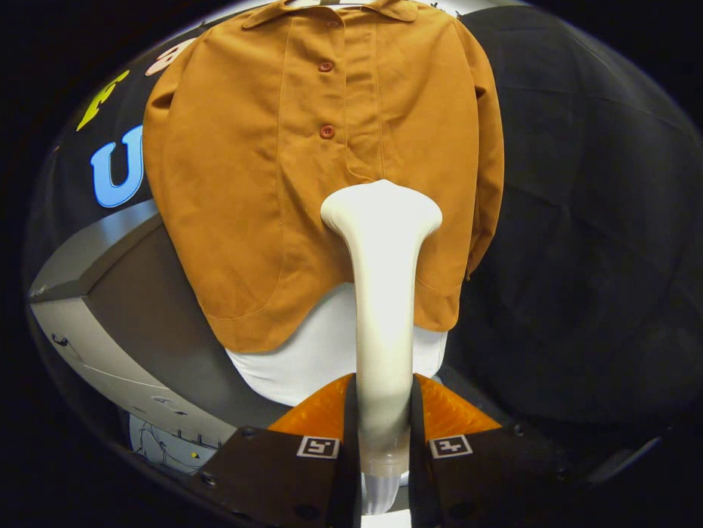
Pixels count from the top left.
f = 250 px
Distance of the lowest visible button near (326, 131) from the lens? 8.8 in
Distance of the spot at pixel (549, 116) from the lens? 14.7 in
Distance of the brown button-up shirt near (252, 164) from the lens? 8.8 in
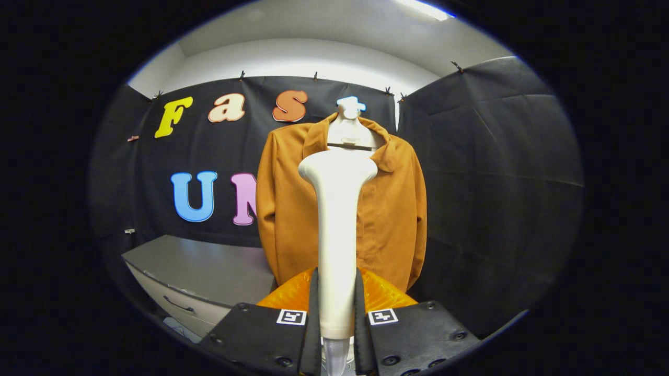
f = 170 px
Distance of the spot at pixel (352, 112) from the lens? 16.4 in
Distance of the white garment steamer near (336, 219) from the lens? 5.1 in
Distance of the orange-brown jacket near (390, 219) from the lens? 16.8 in
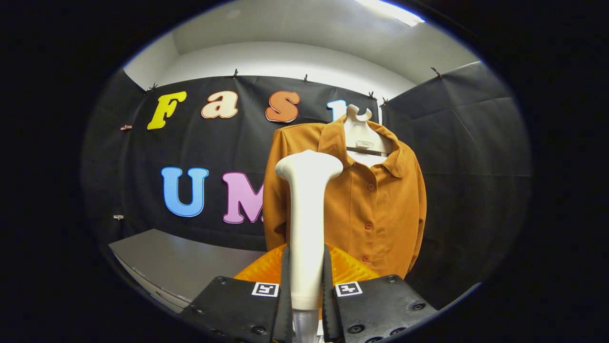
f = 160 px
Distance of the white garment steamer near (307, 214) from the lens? 5.1 in
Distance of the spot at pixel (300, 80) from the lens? 36.5 in
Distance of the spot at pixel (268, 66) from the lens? 34.5 in
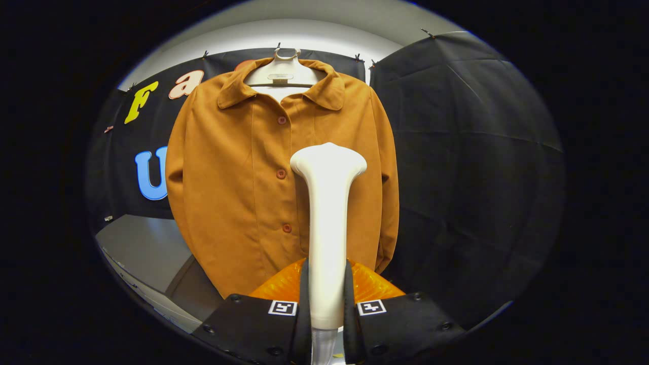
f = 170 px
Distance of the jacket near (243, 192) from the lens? 9.6 in
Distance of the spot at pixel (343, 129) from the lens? 11.1 in
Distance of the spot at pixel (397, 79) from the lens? 27.1 in
